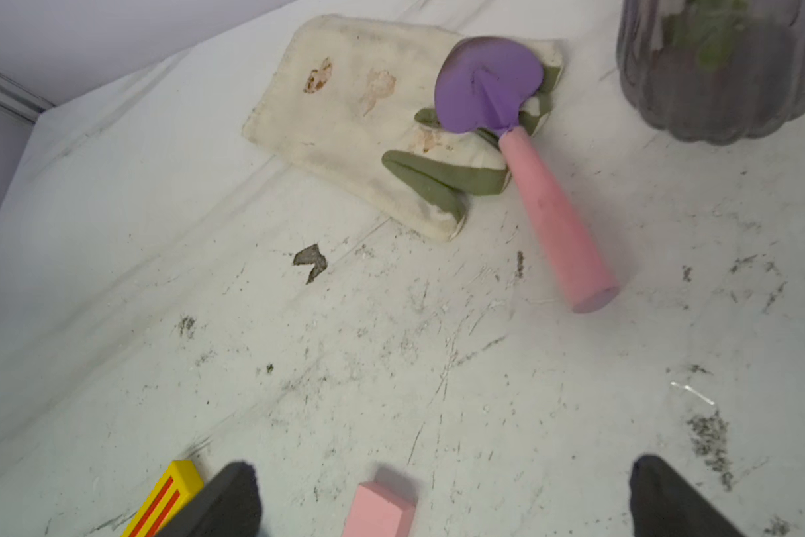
Setting something down next to the pink block near (x=377, y=526) but not between the pink block near (x=377, y=526) and the thick pink handle, which side of the pink block near (x=377, y=526) should it go, right or left?

Left

Suppose the thick pink handle moved straight down the image without any sideways drift. Would it end up in the left half of the frame?

No

Looking from the bottom of the picture upward, is the pink block near (x=377, y=526) seen earlier than the thick pink handle?

Yes

